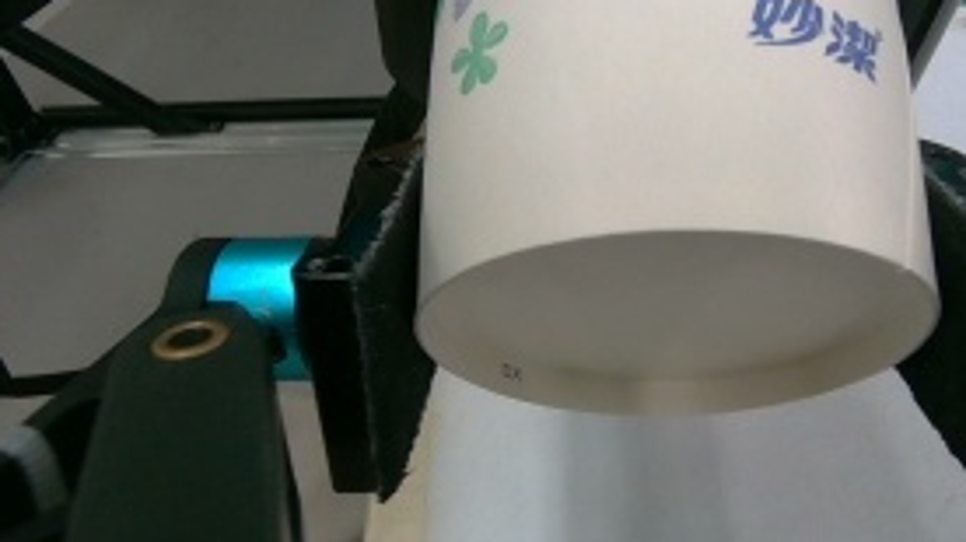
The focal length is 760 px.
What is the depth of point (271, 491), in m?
0.06
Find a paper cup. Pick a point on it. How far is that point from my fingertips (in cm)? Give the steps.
Where the fingertips would meet: at (654, 278), depth ≈ 11.2 cm
Paper cup: at (673, 239), depth ≈ 6.6 cm
Forward = object depth - fingertip depth = 6.6 - 11.2 = -4.6 cm
Right of the fingertips ≈ -0.2 cm
Down from the fingertips ≈ -0.6 cm
Straight-line distance = √(forward² + right² + down²) = √((-4.6)² + (-0.2)² + (-0.6)²) = 4.6 cm
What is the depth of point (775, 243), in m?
0.07
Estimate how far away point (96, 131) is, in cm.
145.7
